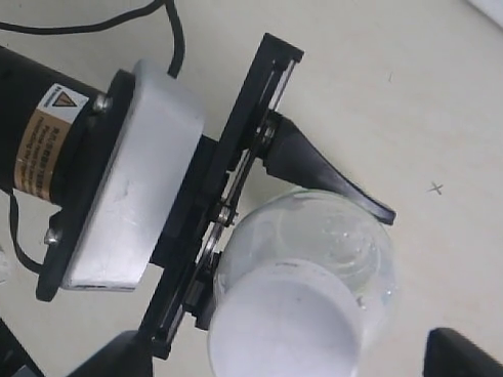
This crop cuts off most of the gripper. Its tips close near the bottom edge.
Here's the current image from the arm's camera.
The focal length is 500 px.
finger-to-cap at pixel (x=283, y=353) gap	0.8 centimetres
